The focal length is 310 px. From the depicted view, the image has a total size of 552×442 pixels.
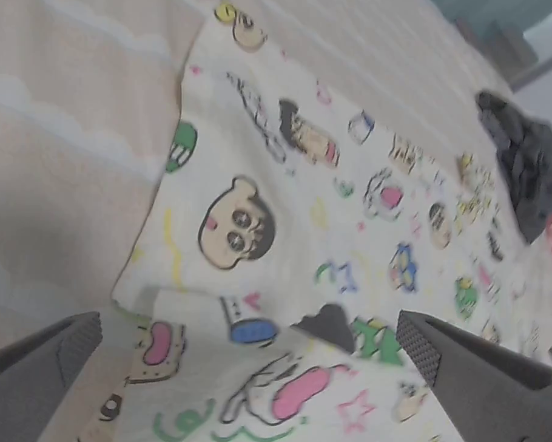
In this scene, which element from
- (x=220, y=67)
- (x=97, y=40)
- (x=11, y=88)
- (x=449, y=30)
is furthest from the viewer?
(x=449, y=30)

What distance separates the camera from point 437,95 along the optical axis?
50.4cm

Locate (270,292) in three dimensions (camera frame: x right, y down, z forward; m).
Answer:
(-0.003, 0.037, 0.163)

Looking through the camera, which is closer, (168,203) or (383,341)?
(168,203)

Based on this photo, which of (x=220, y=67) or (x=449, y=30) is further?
(x=449, y=30)

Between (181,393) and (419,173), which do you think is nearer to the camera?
(181,393)

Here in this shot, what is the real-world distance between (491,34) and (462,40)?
0.820m

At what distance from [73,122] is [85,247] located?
6.4 cm

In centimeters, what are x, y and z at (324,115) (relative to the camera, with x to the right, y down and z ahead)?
(4.3, -8.9, 25.7)

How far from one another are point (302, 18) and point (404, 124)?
18.0cm

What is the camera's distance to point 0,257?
0.102 meters

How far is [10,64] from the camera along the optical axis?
0.117 metres

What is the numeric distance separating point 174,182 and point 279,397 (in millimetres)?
113

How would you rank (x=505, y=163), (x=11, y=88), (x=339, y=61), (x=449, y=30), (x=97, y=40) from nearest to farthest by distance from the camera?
(x=11, y=88) → (x=97, y=40) → (x=339, y=61) → (x=505, y=163) → (x=449, y=30)

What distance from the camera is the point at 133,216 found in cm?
14.2

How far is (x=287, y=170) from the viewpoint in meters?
0.202

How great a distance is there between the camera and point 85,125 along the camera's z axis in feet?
0.450

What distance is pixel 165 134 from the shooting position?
164 mm

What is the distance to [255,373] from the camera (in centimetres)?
13.5

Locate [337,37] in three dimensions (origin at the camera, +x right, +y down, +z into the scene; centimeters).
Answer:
(7.9, -21.9, 34.0)

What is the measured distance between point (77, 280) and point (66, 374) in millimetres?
54

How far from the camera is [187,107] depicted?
171mm

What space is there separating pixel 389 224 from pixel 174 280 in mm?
194
